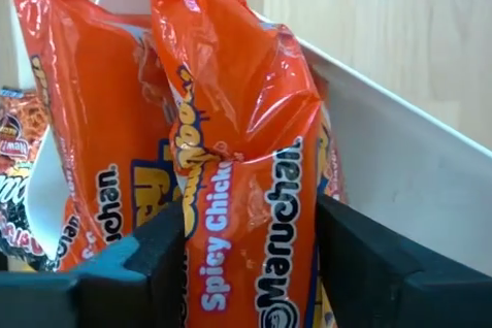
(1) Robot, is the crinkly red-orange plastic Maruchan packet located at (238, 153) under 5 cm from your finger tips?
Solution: Yes
